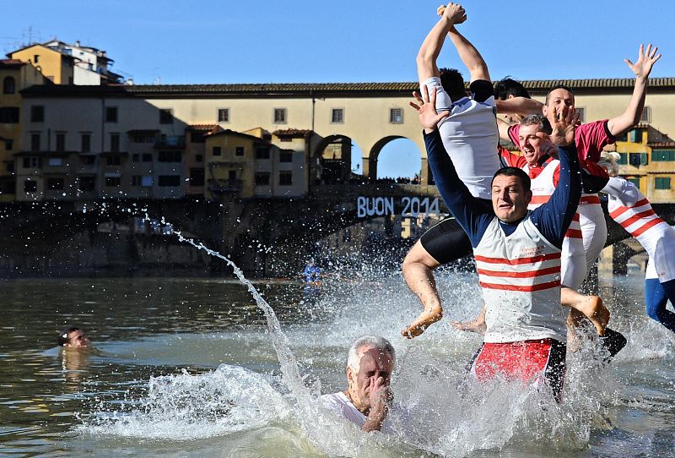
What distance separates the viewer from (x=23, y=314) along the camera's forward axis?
18.1 m

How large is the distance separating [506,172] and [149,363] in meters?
5.82

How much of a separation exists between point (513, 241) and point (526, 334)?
452 millimetres

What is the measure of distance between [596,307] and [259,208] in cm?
4983

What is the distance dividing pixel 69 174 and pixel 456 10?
54528 mm

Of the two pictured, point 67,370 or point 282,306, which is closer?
point 67,370

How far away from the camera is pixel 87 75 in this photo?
244 ft

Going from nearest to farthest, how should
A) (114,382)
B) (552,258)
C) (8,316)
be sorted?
(552,258) → (114,382) → (8,316)

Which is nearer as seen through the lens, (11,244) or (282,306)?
(282,306)

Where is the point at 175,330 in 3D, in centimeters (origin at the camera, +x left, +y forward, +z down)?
(224, 1421, 141)

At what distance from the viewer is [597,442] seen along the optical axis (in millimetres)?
5574

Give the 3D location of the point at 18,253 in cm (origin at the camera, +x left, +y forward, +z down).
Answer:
(1737, 5581, 136)

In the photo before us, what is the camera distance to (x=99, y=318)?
57.3 ft

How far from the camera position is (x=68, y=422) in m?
6.38

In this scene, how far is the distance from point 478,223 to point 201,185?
172 feet

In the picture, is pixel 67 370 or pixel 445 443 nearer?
pixel 445 443

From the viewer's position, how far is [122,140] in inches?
2303

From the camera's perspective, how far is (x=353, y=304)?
64.3ft

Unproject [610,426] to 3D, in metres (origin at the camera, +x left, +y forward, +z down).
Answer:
(-1.63, 6.11, 1.18)

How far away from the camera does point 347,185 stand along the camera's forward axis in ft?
177

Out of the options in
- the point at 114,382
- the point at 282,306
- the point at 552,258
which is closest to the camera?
the point at 552,258

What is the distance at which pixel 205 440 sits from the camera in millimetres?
5578

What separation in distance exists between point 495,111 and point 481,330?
176cm
